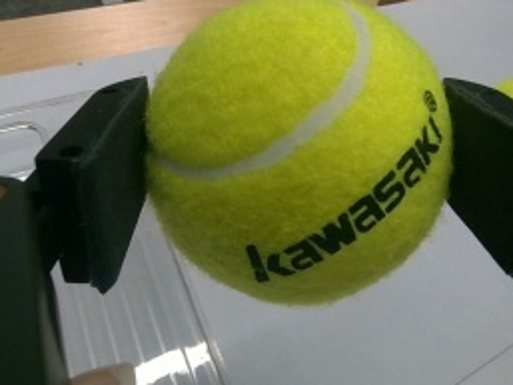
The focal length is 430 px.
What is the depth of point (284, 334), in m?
0.22
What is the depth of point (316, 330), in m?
0.23
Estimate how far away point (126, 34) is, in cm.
39.5
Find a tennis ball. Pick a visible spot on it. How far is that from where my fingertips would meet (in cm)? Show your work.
Where the fingertips would meet: pixel (284, 126), depth ~ 10.8 cm
Tennis ball: pixel (298, 124), depth ~ 8.0 cm
Forward = object depth - fingertip depth = 8.0 - 10.8 = -2.8 cm
Right of the fingertips ~ 0.1 cm
Down from the fingertips ~ 0.1 cm
Straight-line distance = sqrt(forward**2 + right**2 + down**2) = sqrt((-2.8)**2 + 0.1**2 + 0.1**2) = 2.8 cm
